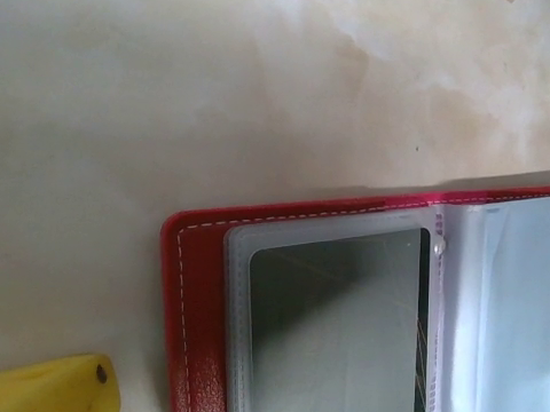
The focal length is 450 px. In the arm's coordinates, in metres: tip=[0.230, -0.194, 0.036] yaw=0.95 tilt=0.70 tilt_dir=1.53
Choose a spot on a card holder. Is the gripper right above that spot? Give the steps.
Card holder: pixel (203, 331)
Where the gripper would land: (300, 349)
Offset right in the picture: about -0.021 m
Offset up in the picture: about 0.007 m
Picture right, in the arm's axes = (cos(yaw), sin(yaw)) = (cos(0.95), sin(0.95)) = (0.582, 0.813)
Picture up, in the arm's axes = (-sin(yaw), cos(yaw)) = (-0.813, 0.582)
Move = offset right * picture right + offset up * picture up = -0.021 * (0.582, 0.813) + 0.007 * (-0.813, 0.582) = (-0.018, -0.013) m
Goal = tip + move = (0.230, -0.194) + (-0.018, -0.013) = (0.212, -0.207) m
Length of the move = sqrt((-0.018)^2 + (-0.013)^2) = 0.022 m
Lined up (within 0.02 m)? 0.022 >= 0.02, so no
